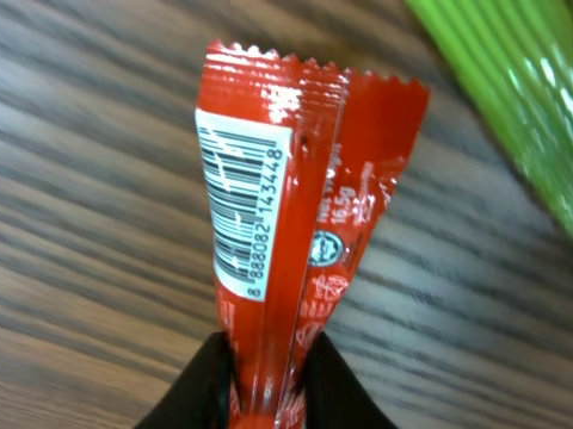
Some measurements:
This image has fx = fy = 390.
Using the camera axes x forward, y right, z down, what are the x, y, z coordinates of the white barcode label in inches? (2.5, -0.2, -0.5)
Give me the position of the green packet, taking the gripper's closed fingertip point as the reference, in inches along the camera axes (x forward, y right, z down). (-1.3, 1.8, -2.3)
